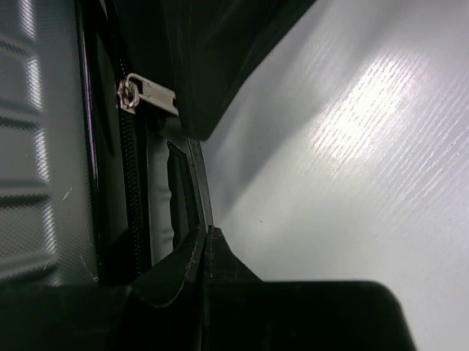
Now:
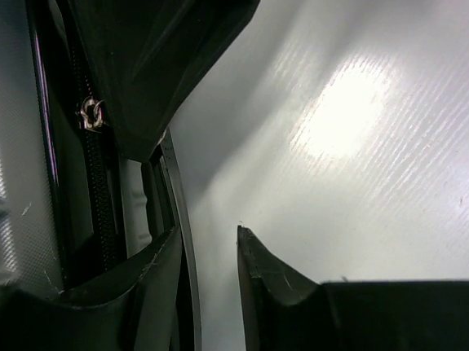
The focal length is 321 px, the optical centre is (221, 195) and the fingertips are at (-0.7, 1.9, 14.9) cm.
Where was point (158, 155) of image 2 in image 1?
[186, 150]
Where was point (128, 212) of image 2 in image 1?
[153, 206]
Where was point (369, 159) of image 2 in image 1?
[395, 164]
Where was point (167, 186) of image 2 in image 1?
[193, 183]
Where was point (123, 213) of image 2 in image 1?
[148, 206]
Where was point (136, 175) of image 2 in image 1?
[162, 170]
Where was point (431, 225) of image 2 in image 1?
[456, 234]
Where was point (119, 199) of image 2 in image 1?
[146, 192]
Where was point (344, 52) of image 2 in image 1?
[372, 55]
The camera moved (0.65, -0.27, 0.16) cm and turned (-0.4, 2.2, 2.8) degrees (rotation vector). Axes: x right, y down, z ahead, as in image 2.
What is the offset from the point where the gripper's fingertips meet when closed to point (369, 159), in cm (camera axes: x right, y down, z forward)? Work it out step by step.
In image 1: (395, 164)
Lens distortion: small
Corrected for the turn = (395, 164) rotated by (0.4, -2.2, -2.8) degrees = (378, 154)
Shift in x = 378 − 369 = 9 px, too small to triangulate
Estimated depth ≈ 20.6 cm
Right of the camera = (x − centre x) × depth / focal length = (369 − 221) × 20.6 / 321 = 9.5 cm
Down from the camera = (y − centre y) × depth / focal length = (159 − 195) × 20.6 / 321 = -2.3 cm
Offset = (right, down, depth) − fingertips = (9.5, -2.3, 20.6) − (-0.7, 1.9, 14.9) = (10.2, -4.2, 5.7) cm
If I closed now, would that point be between the fingertips? no
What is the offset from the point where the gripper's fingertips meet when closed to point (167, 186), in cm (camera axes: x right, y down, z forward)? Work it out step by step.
In image 1: (193, 183)
Lens distortion: small
Corrected for the turn = (193, 183) rotated by (0.4, -2.2, -2.8) degrees = (180, 182)
Shift in x = 180 − 167 = 13 px
Pixels from centre = 180 − 221 = -41 px
Depth = (focal length × move right − pixels from centre × move ahead) / shift = (321 × 0.65 − (-41) × 0.16) / 13 = (208.65 − (-6.56)) / 13 = 215.21 / 13 = 16.6 cm
Right of the camera = (x − centre x) × depth / focal length = (167 − 221) × 16.6 / 321 = -2.8 cm
Down from the camera = (y − centre y) × depth / focal length = (186 − 195) × 16.6 / 321 = -0.5 cm
Offset = (right, down, depth) − fingertips = (-2.8, -0.5, 16.6) − (-0.7, 1.9, 14.9) = (-2.1, -2.4, 1.7) cm
If I closed now, would that point be between the fingertips? no
